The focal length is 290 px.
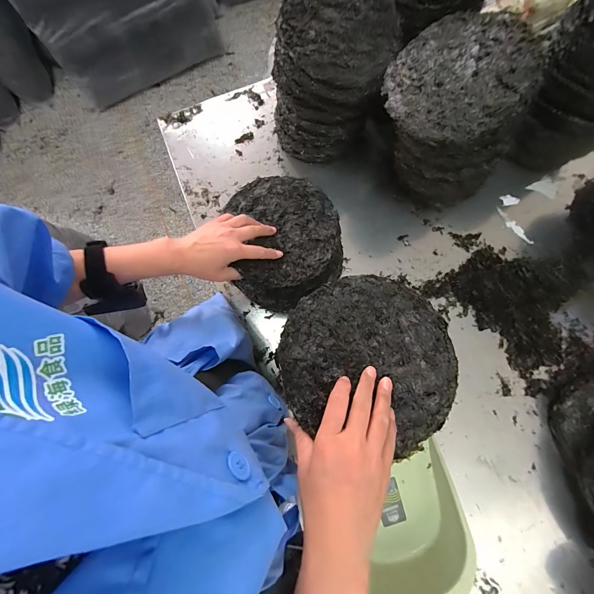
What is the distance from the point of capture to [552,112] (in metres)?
0.507

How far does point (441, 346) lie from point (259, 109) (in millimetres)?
734

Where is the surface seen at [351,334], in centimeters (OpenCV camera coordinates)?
(6.6, 4.3, 34.7)

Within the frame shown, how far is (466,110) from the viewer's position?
0.378 metres

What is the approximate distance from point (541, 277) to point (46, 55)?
240.8 cm

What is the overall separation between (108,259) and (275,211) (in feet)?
0.830

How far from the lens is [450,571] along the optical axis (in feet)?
1.536

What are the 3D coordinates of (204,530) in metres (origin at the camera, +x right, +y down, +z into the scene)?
(-0.055, 0.140, 0.188)

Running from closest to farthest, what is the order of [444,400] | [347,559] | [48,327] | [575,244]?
[48,327] < [347,559] < [444,400] < [575,244]

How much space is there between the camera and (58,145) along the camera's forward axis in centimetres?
175.4

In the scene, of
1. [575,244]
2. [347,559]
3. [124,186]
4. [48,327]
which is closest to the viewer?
[48,327]

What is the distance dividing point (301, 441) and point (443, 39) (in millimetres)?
574

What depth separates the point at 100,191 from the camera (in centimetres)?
162.2

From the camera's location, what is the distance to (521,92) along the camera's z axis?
354 millimetres

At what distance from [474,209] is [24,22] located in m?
2.118

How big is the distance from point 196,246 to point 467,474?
634 millimetres

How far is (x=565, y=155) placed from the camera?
591mm

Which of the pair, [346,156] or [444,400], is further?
[346,156]

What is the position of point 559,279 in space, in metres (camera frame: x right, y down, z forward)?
(0.557, -0.039, 0.600)

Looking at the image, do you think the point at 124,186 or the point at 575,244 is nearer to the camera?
the point at 575,244

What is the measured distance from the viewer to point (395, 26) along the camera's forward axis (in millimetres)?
444

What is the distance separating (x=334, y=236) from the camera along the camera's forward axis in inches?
18.51

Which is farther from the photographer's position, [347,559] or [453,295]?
[453,295]
